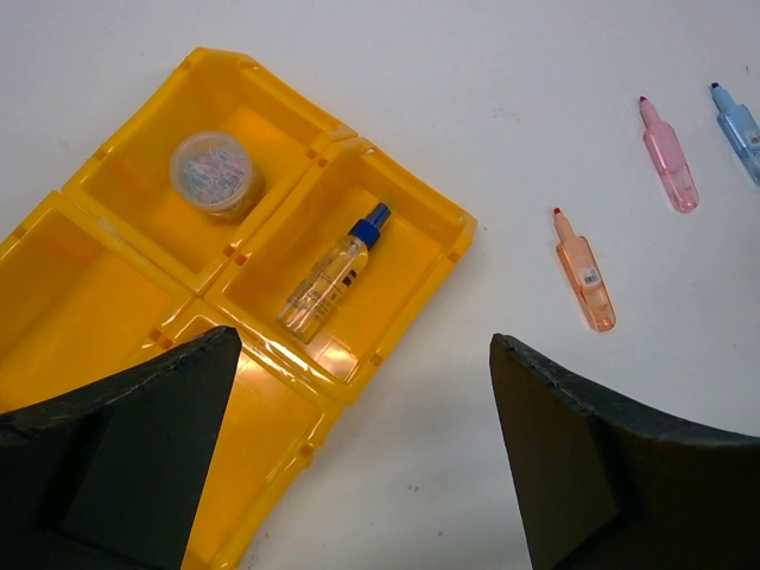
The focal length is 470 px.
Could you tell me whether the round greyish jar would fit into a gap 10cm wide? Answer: Yes
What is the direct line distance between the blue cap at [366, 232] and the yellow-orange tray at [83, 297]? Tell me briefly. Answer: About 22.9cm apart.
